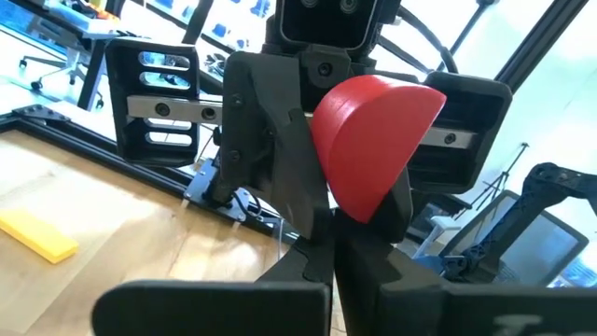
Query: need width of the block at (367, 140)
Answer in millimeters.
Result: approx. 38 mm
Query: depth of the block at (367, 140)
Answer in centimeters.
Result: approx. 9.4 cm
